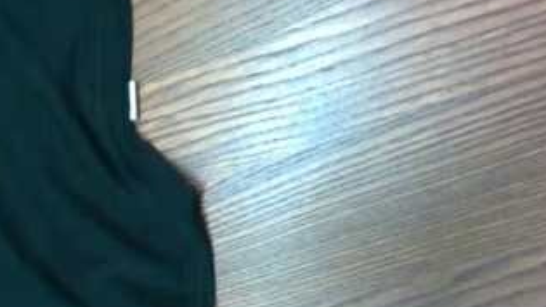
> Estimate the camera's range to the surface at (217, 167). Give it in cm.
35.5
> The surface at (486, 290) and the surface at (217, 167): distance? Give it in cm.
16.8
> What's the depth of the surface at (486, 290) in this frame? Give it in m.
0.335
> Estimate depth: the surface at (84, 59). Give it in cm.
36.4
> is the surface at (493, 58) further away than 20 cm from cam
Yes.
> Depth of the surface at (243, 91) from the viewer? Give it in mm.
353
